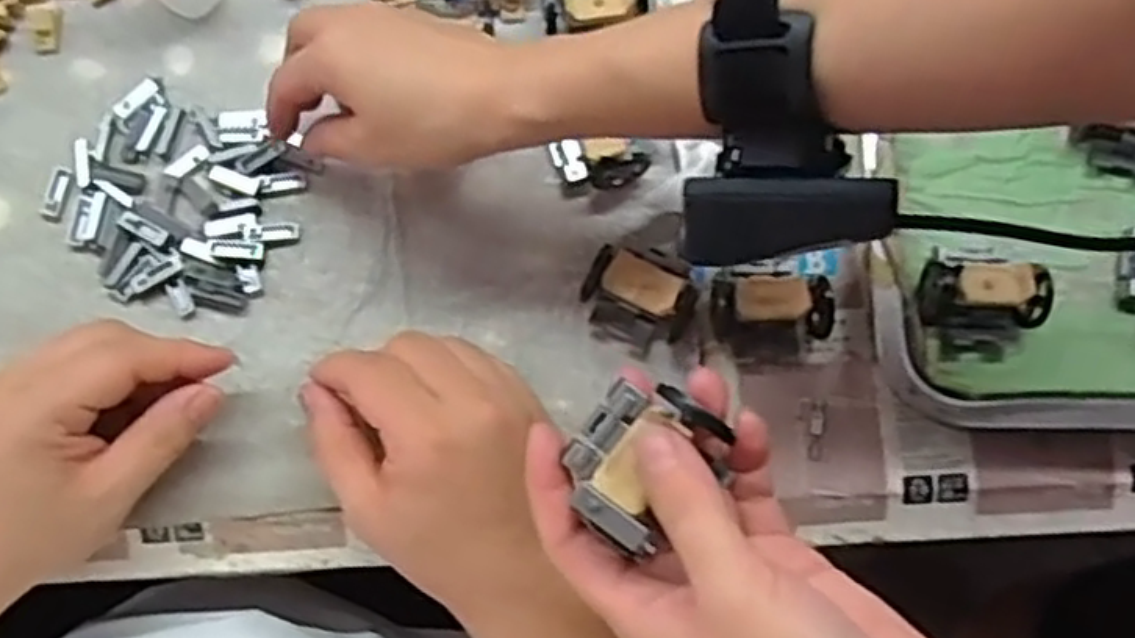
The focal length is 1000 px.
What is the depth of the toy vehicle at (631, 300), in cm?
43.3
